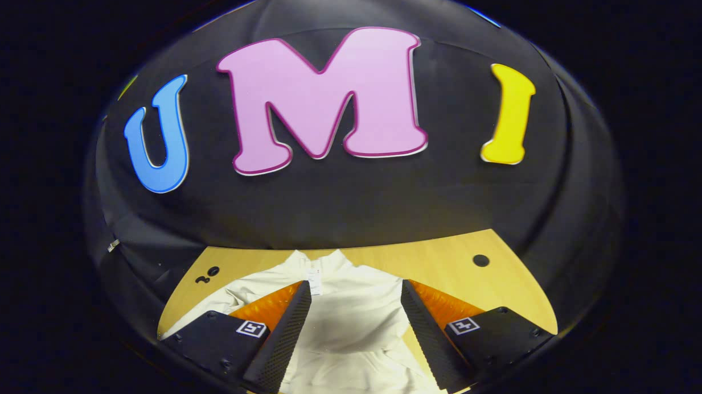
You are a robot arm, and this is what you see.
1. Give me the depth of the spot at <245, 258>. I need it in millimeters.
about 507 mm
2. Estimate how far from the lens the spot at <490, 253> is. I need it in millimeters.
about 417 mm
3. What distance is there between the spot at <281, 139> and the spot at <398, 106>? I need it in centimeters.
about 21.1 cm
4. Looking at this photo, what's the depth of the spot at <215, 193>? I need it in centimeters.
about 34.4 cm
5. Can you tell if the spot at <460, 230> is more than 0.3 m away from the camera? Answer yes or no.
yes
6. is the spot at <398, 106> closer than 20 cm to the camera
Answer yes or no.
no
